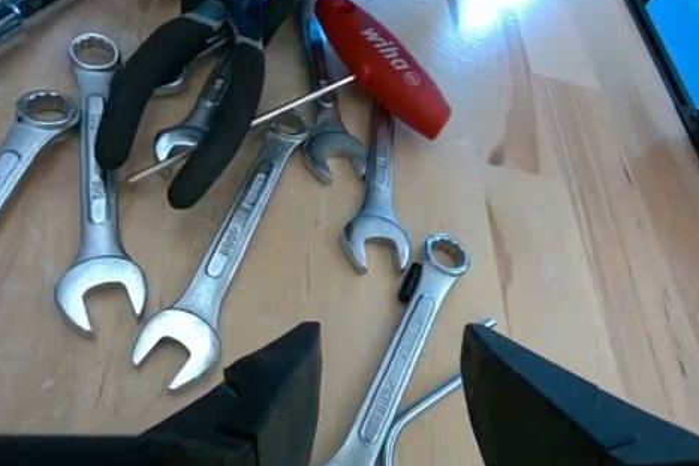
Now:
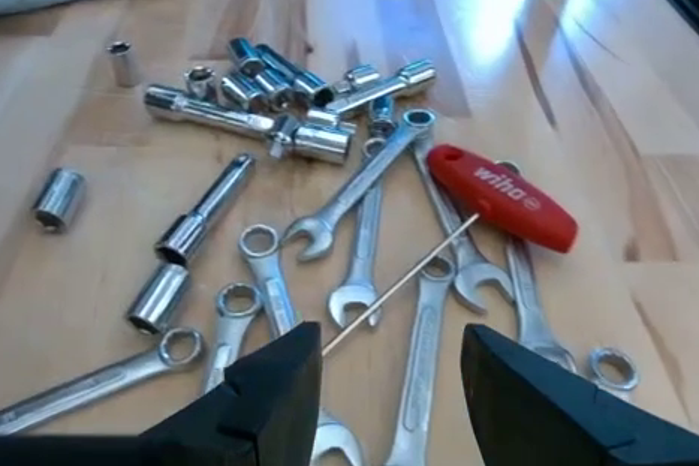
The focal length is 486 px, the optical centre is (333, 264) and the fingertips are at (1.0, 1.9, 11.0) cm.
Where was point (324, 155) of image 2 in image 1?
out of view
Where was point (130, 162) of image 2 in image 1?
out of view
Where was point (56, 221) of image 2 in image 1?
out of view
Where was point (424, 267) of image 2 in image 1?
[276, 118]
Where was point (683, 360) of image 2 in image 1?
[516, 261]
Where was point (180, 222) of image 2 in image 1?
out of view
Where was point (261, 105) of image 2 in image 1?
out of view
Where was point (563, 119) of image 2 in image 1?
[468, 21]
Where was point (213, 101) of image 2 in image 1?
out of view
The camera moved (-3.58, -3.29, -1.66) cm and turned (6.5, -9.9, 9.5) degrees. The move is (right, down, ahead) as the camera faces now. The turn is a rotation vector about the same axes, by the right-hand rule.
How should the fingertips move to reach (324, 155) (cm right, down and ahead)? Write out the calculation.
Match in image 1: out of view, so can't triangulate
Depth by eye ≈ 24.5 cm
Right of the camera = (x − centre x) × depth ÷ focal length = (324 − 333) × 24.5 ÷ 486 = -0.5 cm
Down from the camera = (y − centre y) × depth ÷ focal length = (155 − 264) × 24.5 ÷ 486 = -5.5 cm
Offset = (right, down, depth) − fingertips = (-0.5, -5.5, 24.5) − (1.0, 1.9, 11.0) = (-1.5, -7.4, 13.5) cm
Between the fingers? no
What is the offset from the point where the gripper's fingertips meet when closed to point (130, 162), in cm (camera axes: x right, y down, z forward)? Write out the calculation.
Match in image 1: out of view, so can't triangulate
Depth by eye ≈ 24.7 cm
Right of the camera = (x − centre x) × depth ÷ focal length = (130 − 333) × 24.7 ÷ 486 = -10.3 cm
Down from the camera = (y − centre y) × depth ÷ focal length = (162 − 264) × 24.7 ÷ 486 = -5.2 cm
Offset = (right, down, depth) − fingertips = (-10.3, -5.2, 24.7) − (1.0, 1.9, 11.0) = (-11.3, -7.1, 13.7) cm
Between the fingers? no
